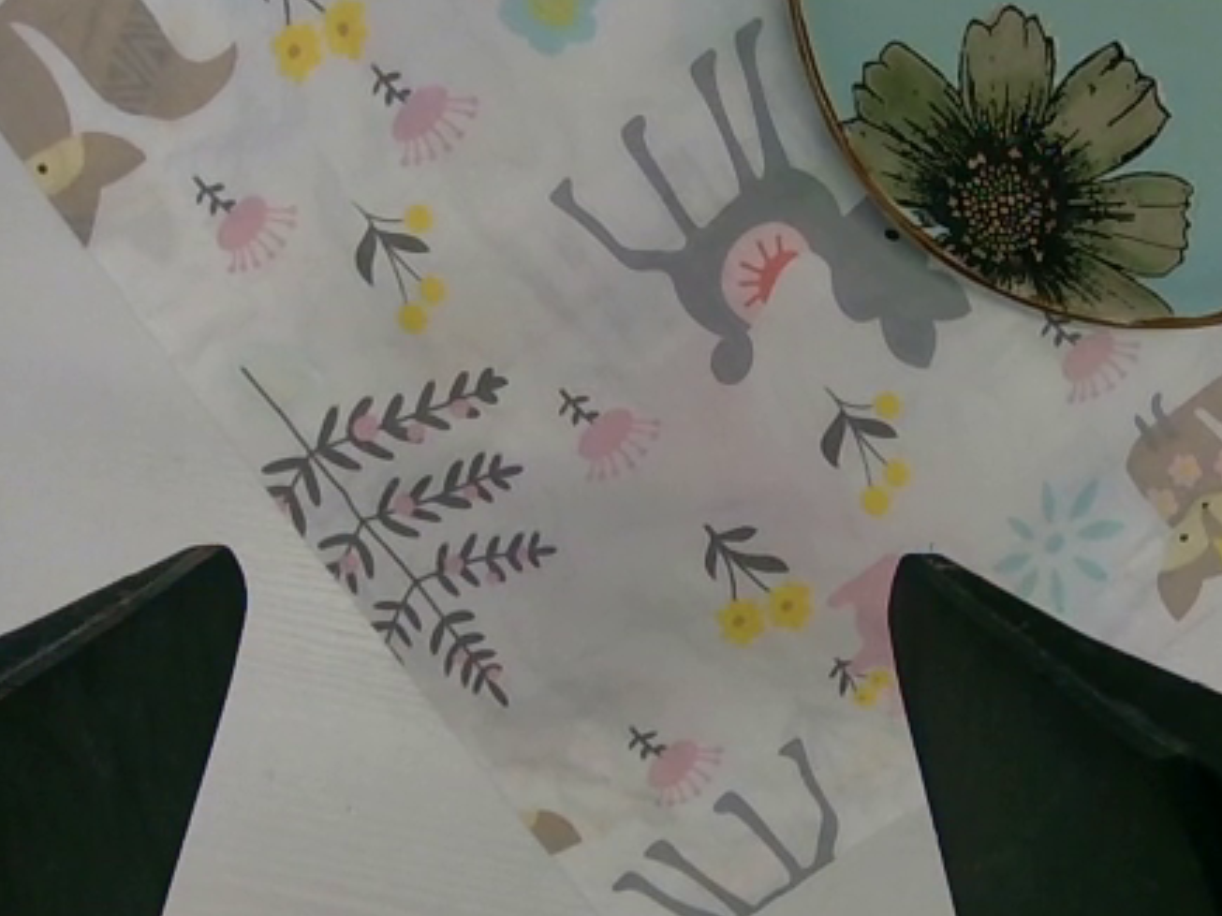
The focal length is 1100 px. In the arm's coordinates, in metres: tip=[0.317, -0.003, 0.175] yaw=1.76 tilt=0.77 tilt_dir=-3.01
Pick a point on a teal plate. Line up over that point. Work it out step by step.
Teal plate: at (1158, 23)
Going straight down, the gripper lands at: (560, 443)
Error right in the image ≈ 0.158 m
Error up in the image ≈ 0.112 m
Image right, in the arm's axes = (cos(yaw), sin(yaw)) = (cos(1.76), sin(1.76)) = (-0.188, 0.982)
Image up, in the arm's axes = (-sin(yaw), cos(yaw)) = (-0.982, -0.188)
Move = error right · image right + error up · image up = 0.158 · (-0.188, 0.982) + 0.112 · (-0.982, -0.188) = (-0.140, 0.134) m
Target = tip + move = (0.317, -0.003) + (-0.140, 0.134) = (0.177, 0.131) m
Distance to move = √((-0.140)² + 0.134²) = 0.194 m
Lined up to begin with (within 0.02 m)? 0.194 ≥ 0.02, so no
